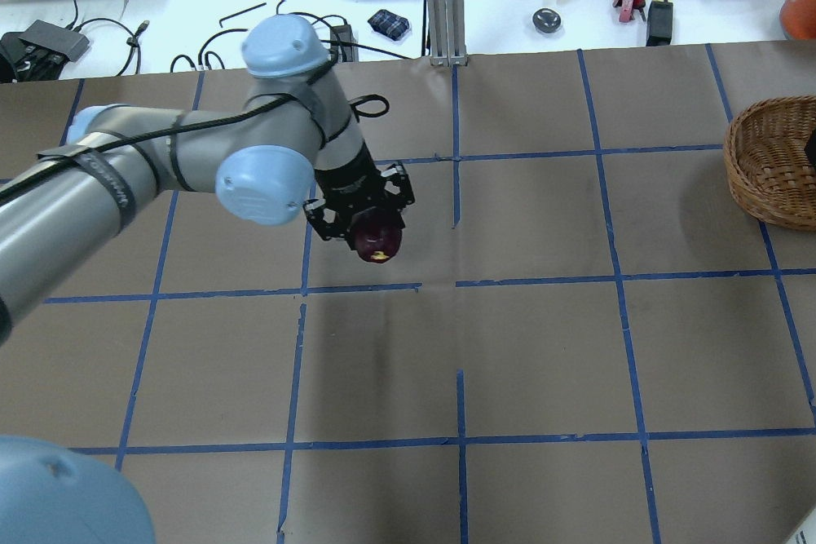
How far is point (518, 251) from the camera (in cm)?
90.0
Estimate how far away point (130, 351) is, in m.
0.868
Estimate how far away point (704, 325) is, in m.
0.835
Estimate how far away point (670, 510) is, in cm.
73.7
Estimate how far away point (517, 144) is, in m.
0.989
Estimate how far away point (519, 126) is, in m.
0.999
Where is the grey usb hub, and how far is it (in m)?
(69, 45), 1.229 m
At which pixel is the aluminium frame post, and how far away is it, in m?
(445, 18), 0.972 m
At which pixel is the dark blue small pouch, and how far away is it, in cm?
(390, 24), 120.9 cm
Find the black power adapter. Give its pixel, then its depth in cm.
(659, 28), 115.2 cm
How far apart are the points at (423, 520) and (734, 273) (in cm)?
58.4
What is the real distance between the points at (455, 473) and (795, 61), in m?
0.947
